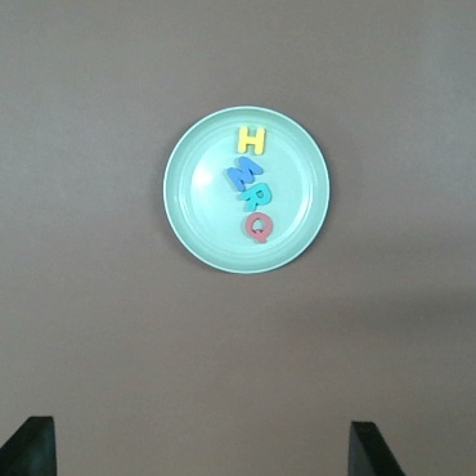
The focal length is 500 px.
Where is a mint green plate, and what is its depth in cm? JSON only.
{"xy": [248, 210], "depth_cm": 62.0}
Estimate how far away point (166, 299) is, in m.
0.641
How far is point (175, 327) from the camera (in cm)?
64.5
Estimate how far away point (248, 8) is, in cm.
59.7
